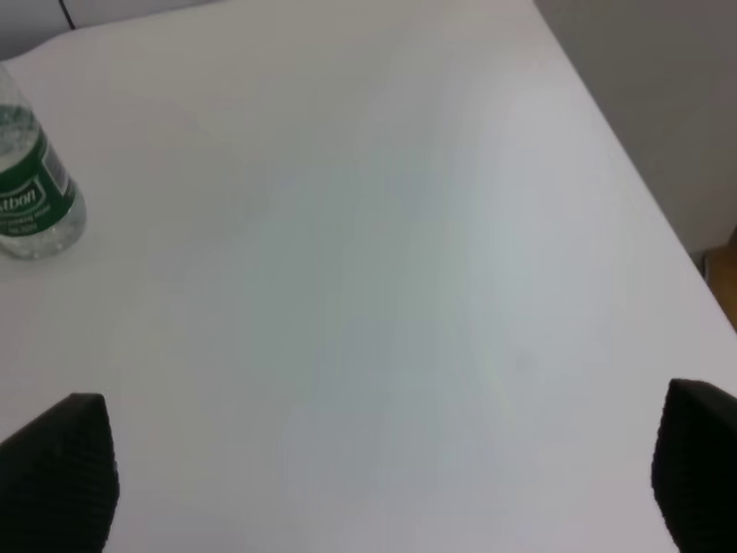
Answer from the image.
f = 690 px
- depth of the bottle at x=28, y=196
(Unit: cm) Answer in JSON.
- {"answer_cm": 43}
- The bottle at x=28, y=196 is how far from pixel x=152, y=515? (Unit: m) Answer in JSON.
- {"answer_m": 0.21}
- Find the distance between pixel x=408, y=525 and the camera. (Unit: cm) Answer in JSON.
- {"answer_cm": 35}
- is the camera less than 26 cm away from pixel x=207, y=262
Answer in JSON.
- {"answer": false}
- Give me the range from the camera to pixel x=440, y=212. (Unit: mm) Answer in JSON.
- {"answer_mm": 482}
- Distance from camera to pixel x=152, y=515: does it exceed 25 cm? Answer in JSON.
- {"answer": true}
